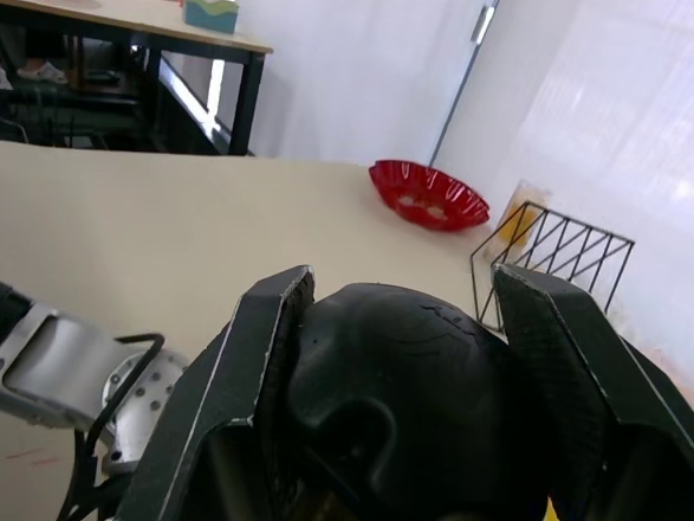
Between the spot at pixel x=492, y=44 and the spot at pixel x=558, y=291, the one that comes first in depth is the spot at pixel x=558, y=291.
Between the black handle at x=394, y=410 and the spot at pixel x=686, y=171, the one that comes first in depth is the black handle at x=394, y=410.
Between the spot at pixel x=439, y=319 and the spot at pixel x=538, y=127, the one that comes first in depth is the spot at pixel x=439, y=319.
Between the spot at pixel x=493, y=403 and the spot at pixel x=109, y=346, the one that comes first in depth is the spot at pixel x=493, y=403.
Measured point to point, the spot at pixel x=439, y=319 and the black handle at x=394, y=410 are 2.1 cm apart.
